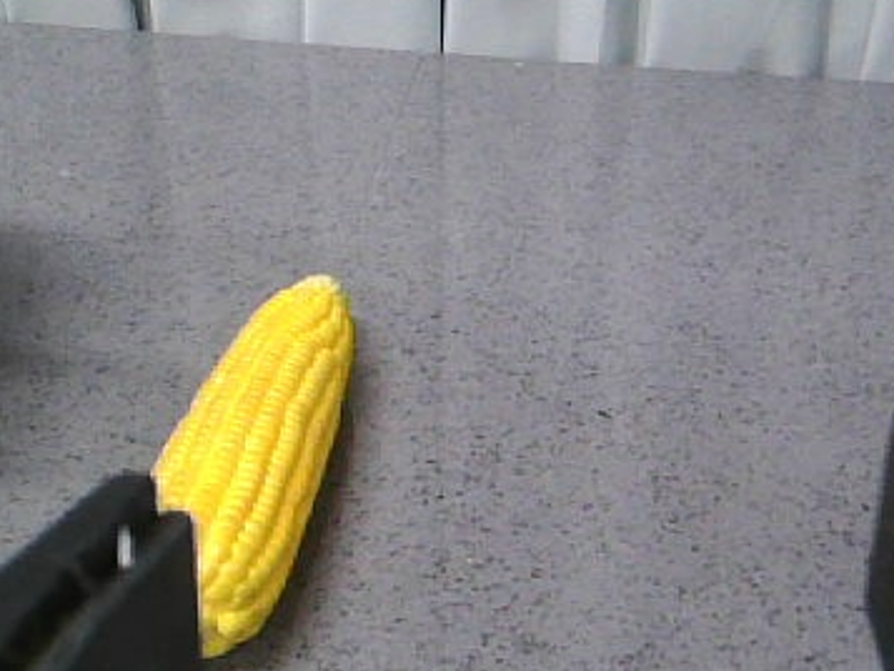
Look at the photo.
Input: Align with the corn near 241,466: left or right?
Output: Left.
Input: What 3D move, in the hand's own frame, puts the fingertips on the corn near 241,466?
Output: 84 mm left, 132 mm down, 225 mm forward.
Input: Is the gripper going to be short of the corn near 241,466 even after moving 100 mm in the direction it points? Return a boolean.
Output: True
